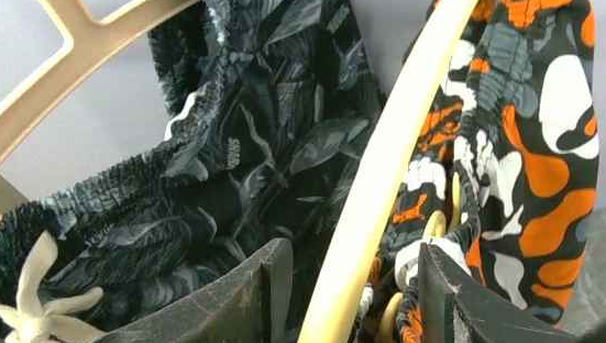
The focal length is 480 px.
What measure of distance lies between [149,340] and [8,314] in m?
0.187

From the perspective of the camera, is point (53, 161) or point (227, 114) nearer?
point (227, 114)

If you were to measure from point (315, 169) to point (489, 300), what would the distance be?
351mm

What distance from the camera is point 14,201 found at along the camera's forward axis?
383 millimetres

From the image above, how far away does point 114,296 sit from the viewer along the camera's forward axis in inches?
11.02

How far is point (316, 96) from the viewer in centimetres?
41.6

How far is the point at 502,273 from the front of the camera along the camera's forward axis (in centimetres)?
19.1

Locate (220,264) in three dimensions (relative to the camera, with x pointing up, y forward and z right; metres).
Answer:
(-0.068, 0.357, -0.059)

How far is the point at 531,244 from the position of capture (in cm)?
18.6

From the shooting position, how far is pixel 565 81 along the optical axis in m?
0.182

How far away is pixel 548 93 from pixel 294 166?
24.6 centimetres

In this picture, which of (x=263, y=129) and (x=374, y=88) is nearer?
(x=263, y=129)

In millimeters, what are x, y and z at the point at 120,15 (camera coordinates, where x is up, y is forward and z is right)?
(78, 260, -91)

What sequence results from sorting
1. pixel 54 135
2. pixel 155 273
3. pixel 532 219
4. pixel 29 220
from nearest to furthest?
1. pixel 532 219
2. pixel 29 220
3. pixel 155 273
4. pixel 54 135

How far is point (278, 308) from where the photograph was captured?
134 mm

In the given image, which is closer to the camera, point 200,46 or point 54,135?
point 200,46

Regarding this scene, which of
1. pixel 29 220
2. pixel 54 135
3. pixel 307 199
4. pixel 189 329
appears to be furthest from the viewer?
pixel 54 135

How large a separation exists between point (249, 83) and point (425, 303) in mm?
255

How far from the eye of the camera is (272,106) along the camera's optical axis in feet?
1.192

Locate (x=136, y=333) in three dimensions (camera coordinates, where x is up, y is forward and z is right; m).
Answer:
(-0.027, 0.081, -0.027)

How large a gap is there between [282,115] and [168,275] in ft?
0.461

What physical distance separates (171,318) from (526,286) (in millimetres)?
154

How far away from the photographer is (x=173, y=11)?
28.4 cm
